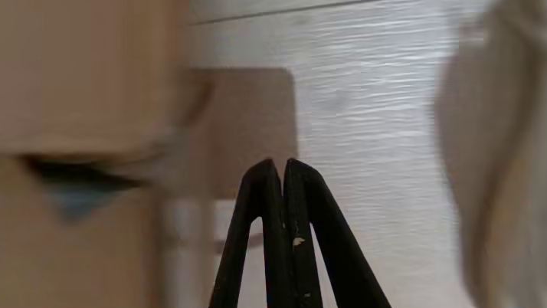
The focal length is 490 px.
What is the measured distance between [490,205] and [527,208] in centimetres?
1.3

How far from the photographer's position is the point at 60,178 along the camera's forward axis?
0.568 ft

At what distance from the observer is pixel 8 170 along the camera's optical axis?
0.172 metres

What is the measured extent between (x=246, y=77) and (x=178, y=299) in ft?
0.295

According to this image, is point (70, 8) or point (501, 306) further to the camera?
point (501, 306)

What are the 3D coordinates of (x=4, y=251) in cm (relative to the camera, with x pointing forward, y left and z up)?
(17.9, 10.3, -3.7)

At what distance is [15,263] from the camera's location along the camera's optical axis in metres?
0.181

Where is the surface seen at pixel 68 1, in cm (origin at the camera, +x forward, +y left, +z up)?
(14.9, 6.2, 4.6)

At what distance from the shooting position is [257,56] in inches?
6.77

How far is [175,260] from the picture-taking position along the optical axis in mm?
188

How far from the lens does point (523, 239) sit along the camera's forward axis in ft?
0.652

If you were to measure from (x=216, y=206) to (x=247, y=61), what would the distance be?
0.053 metres

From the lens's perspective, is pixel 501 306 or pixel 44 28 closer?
pixel 44 28

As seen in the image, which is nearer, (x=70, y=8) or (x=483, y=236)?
(x=70, y=8)

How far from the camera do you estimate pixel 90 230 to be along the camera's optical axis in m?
0.179

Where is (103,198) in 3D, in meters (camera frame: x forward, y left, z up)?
(0.176, 0.062, -0.016)

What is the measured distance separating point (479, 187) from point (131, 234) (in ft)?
0.443

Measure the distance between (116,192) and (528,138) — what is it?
15.4 cm

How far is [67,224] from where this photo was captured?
0.584ft

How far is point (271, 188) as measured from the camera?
120 mm

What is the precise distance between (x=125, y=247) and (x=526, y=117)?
0.158m
